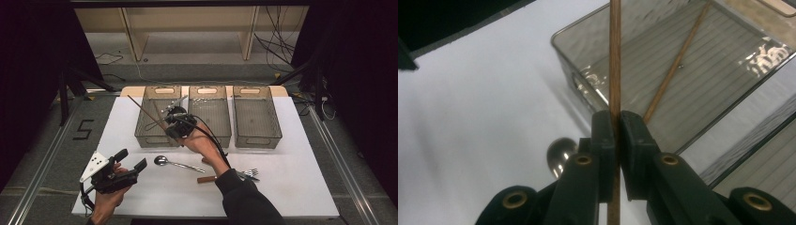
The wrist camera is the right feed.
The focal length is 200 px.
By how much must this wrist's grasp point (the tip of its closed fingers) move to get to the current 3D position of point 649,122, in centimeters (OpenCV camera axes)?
(5.1, 0.5, 12.0)

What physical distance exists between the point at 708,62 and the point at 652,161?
24.3 centimetres

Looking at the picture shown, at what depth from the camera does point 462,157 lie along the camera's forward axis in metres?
0.233

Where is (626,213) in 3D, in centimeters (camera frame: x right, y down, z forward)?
(2.9, 10.0, 20.0)

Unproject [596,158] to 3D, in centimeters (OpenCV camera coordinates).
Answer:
(0.0, 1.5, 6.7)

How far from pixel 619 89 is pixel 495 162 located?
0.651ft

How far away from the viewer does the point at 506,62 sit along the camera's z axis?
283mm

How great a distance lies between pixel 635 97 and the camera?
0.814ft

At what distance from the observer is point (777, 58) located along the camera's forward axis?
25.5 cm

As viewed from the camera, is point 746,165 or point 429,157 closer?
point 746,165

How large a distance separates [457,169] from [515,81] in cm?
12.4

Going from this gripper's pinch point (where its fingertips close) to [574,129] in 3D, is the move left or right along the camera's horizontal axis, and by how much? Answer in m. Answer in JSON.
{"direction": "left", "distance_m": 0.035}

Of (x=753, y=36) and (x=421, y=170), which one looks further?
(x=753, y=36)

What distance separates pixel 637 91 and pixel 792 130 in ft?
0.566

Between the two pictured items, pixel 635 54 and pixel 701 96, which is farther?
pixel 635 54

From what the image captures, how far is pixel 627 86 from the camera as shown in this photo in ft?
0.836

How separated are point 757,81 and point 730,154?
0.348 ft

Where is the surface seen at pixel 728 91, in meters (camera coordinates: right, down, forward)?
(0.157, -0.025, 0.243)

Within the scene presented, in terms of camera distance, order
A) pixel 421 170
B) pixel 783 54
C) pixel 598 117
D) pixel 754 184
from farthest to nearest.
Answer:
pixel 783 54 > pixel 421 170 > pixel 754 184 > pixel 598 117

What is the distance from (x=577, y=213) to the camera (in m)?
0.047

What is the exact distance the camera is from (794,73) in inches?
9.76

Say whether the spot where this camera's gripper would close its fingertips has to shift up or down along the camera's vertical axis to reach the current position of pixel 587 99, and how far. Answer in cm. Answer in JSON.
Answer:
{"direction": "up", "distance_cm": 2.1}

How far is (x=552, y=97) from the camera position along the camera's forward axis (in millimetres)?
257

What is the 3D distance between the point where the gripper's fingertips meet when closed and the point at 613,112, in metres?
0.025

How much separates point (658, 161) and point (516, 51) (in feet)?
0.917

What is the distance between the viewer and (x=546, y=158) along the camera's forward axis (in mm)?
226

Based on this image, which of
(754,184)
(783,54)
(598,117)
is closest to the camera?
(598,117)
